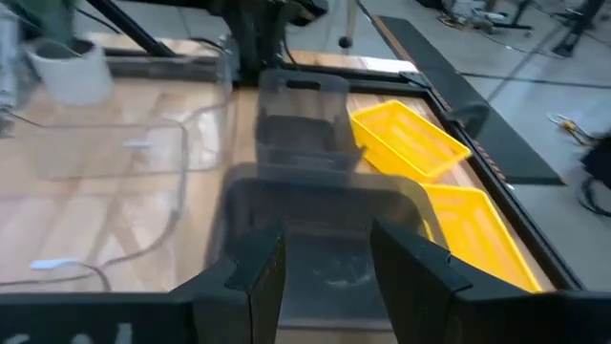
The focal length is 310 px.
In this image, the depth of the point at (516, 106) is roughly 2.583 m.
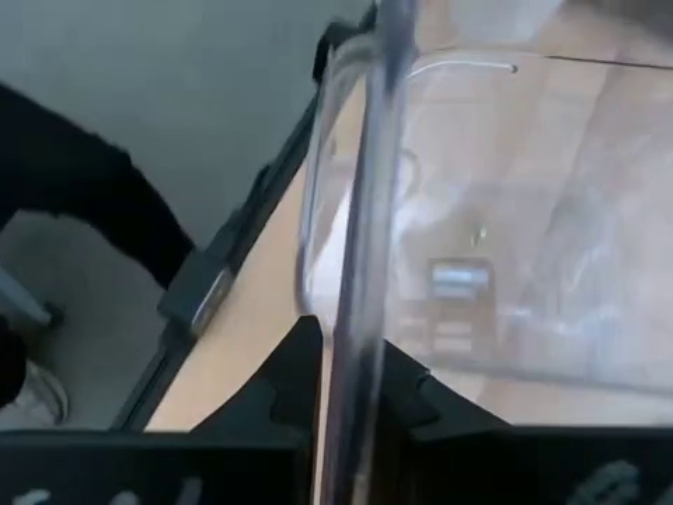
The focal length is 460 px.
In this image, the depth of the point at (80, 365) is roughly 0.993 m.
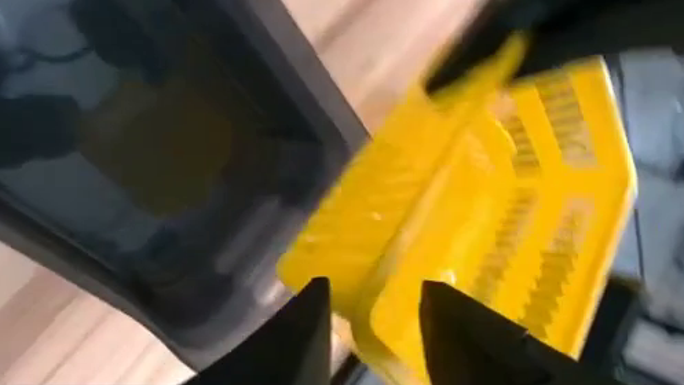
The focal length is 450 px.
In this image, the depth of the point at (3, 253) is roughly 0.239 m.
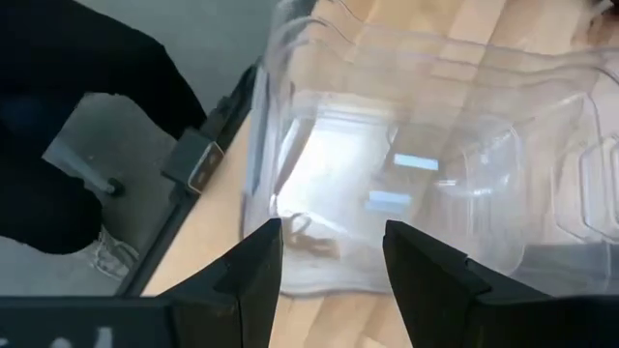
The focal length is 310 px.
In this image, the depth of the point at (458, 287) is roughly 0.064 m.
